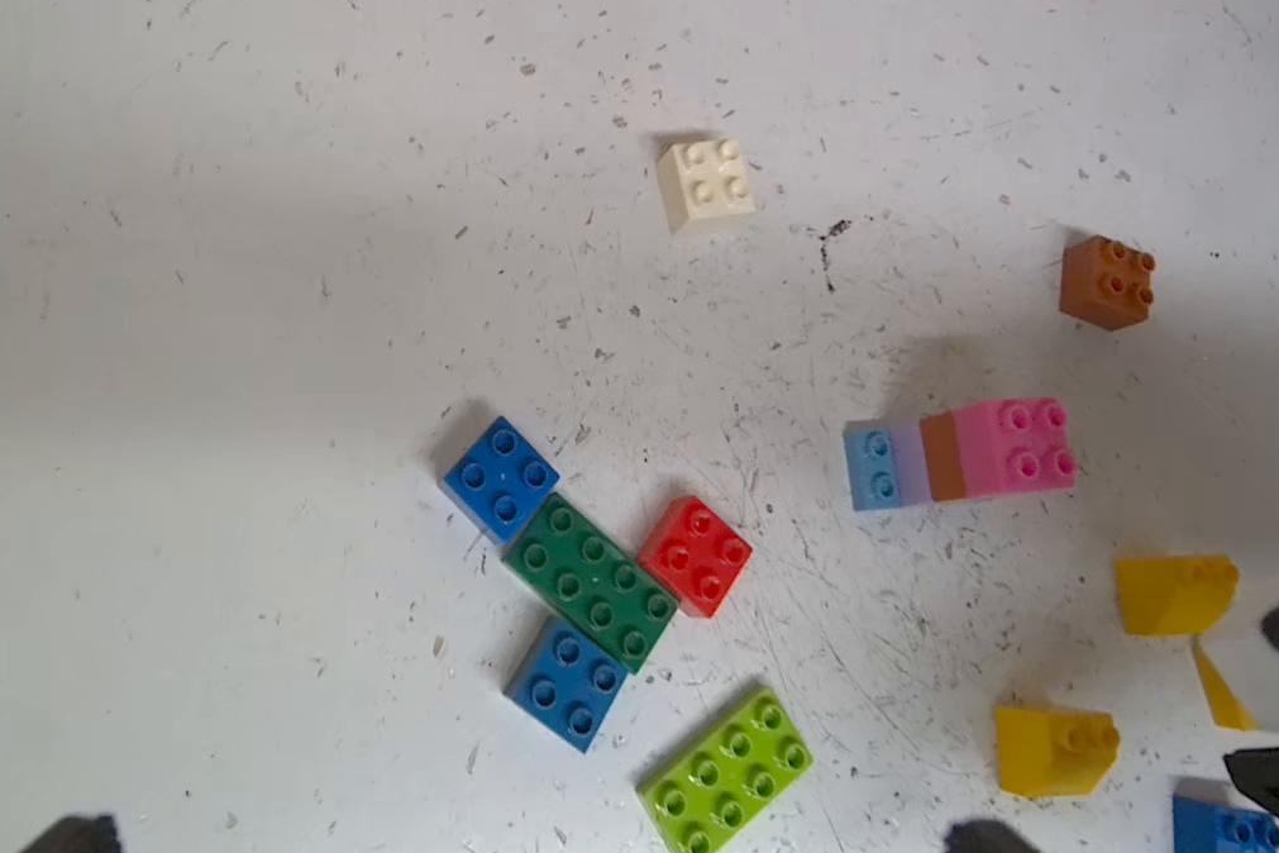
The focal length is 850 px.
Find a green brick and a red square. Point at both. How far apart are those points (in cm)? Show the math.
Green brick: pixel (743, 762), depth ≈ 31.4 cm
Red square: pixel (692, 552), depth ≈ 31.8 cm
Gap in the image plane ≈ 7.5 cm
Depth gap = 31.8 − 31.4 = 0.4 cm
Straight-line distance = √(gap in the image plane² + depth gap²) = √(7.5² + 0.4²) = 7.5 cm
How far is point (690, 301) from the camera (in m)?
0.36
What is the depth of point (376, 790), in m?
0.29
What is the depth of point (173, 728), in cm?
28.4
